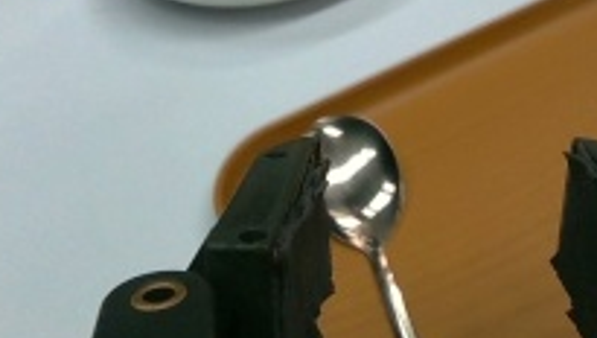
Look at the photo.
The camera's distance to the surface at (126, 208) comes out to 10.5 inches.
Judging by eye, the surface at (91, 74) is 13.1 inches from the camera.
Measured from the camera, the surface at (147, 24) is 13.9 inches away.
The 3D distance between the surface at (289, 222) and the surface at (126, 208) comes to 7.7 inches.
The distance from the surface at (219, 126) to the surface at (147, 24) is 3.9 inches.
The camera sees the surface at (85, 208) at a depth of 10.7 inches.
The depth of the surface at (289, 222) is 3.3 inches.
